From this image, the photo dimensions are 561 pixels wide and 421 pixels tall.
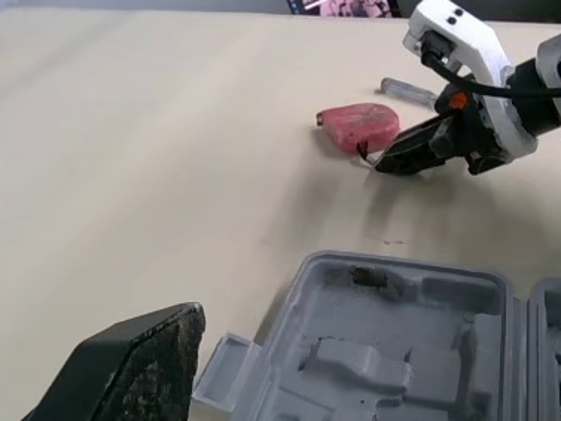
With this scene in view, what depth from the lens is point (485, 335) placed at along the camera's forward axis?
0.28 meters

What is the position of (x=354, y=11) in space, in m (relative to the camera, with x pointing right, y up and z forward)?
(0.136, 0.357, 1.078)

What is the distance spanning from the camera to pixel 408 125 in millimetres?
497

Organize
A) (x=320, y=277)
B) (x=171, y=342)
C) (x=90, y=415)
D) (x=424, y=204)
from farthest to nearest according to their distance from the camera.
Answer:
(x=424, y=204), (x=320, y=277), (x=171, y=342), (x=90, y=415)

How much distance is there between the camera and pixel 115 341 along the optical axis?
3.06 inches

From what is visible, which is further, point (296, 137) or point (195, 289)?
point (296, 137)

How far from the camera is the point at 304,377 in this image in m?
0.28

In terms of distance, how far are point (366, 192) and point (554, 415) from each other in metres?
0.22

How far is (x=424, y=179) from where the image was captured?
1.400 feet

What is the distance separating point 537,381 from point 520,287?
3.28 inches

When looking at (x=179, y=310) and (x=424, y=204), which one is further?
(x=424, y=204)

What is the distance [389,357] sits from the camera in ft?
0.94

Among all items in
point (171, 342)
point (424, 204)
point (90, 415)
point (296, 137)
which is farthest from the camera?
point (296, 137)

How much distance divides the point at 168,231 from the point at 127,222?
0.117ft

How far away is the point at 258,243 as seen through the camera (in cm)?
38.5

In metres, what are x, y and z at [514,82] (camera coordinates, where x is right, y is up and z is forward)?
(0.146, 0.080, 0.360)

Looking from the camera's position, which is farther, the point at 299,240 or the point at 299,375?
the point at 299,240

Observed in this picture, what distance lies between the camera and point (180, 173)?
47.1 centimetres

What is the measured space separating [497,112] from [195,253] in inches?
8.22

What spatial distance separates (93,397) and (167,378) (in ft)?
0.07

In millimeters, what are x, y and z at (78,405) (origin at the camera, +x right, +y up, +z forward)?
(-22, -22, 66)

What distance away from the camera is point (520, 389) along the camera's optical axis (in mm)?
245
